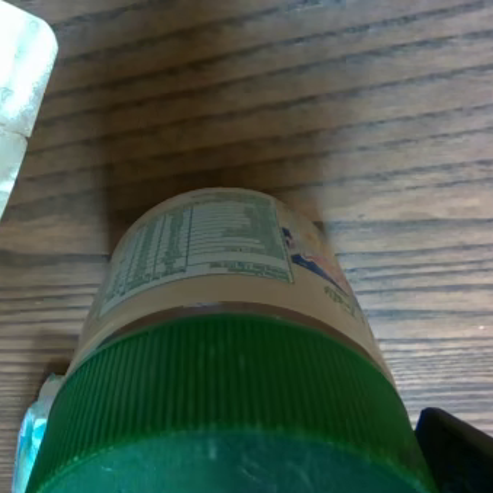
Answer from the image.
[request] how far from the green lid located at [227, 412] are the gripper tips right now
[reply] roughly 0.036 m
